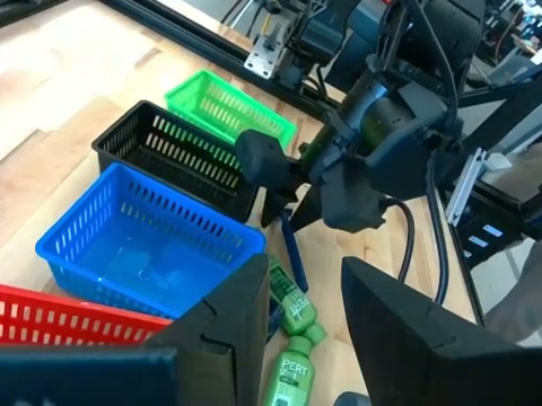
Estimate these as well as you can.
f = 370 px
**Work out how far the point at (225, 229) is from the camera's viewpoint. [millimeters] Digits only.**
342

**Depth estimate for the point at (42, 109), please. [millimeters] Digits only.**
394

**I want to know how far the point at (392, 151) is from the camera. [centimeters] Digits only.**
26

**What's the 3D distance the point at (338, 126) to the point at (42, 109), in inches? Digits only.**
12

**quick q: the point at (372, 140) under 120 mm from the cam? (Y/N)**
N.

